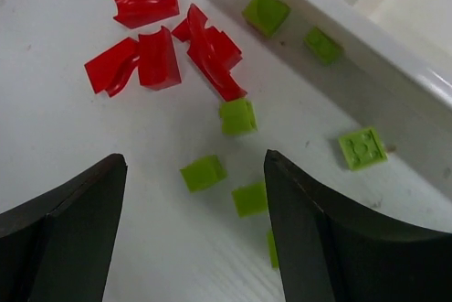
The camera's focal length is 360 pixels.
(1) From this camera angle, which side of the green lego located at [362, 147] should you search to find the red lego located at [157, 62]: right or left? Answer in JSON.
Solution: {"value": "left"}
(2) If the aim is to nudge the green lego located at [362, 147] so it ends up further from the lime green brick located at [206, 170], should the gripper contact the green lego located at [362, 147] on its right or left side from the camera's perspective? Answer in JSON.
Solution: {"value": "left"}
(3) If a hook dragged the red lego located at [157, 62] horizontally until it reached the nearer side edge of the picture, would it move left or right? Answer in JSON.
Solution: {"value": "left"}
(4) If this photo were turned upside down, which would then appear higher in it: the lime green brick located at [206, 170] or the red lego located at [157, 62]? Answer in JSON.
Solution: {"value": "the lime green brick"}
